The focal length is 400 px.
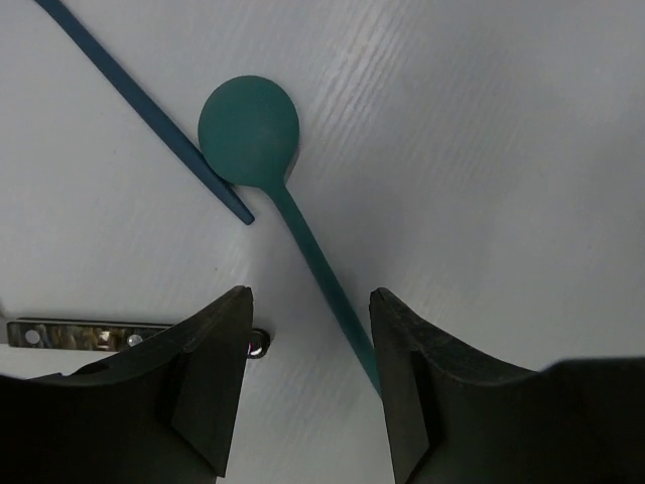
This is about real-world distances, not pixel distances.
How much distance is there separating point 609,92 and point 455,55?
6.3 centimetres

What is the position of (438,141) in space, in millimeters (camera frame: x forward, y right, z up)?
(159, 46, 43)

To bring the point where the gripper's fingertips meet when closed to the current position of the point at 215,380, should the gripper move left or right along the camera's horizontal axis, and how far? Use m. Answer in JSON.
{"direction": "left", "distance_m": 0.022}

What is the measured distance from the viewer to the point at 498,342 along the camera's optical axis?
17.2 centimetres

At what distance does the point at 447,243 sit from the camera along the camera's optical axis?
6.53 inches

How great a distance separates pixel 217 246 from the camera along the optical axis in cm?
16.9

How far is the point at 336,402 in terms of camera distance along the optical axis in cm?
17.9

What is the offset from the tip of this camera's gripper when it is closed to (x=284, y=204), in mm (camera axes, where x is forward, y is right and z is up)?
(12, -11, 34)

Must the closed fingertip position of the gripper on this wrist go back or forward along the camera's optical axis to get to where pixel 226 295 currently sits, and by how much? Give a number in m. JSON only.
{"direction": "back", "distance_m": 0.019}

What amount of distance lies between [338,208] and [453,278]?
0.189ft

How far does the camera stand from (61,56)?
15.8 cm

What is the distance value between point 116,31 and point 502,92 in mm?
156

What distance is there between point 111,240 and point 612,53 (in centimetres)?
21.7

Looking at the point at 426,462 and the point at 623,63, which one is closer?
the point at 426,462

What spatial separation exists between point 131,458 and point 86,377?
0.050 ft

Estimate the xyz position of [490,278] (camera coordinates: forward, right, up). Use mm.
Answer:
(168, 70, -13)

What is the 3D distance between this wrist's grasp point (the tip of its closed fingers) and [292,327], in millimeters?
32

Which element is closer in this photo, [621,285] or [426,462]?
[426,462]

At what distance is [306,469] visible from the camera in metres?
0.185

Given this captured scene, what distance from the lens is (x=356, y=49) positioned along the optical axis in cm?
15.4

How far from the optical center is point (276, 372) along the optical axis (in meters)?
0.178

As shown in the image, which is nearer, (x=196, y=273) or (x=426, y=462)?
(x=426, y=462)

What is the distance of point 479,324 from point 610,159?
8.5cm

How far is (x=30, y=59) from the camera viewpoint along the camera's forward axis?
0.519 ft

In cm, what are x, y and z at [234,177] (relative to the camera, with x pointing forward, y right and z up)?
(15.6, -3.6, 2.8)
